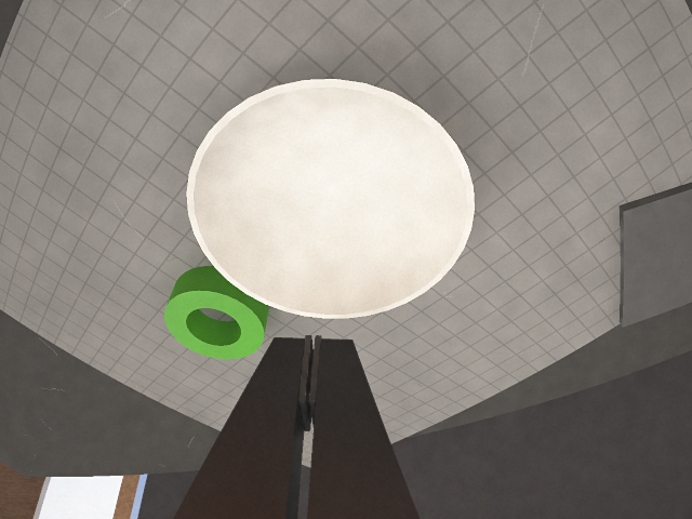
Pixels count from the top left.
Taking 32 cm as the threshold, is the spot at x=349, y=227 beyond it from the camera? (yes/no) No.
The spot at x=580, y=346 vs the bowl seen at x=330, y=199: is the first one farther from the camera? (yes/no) Yes.
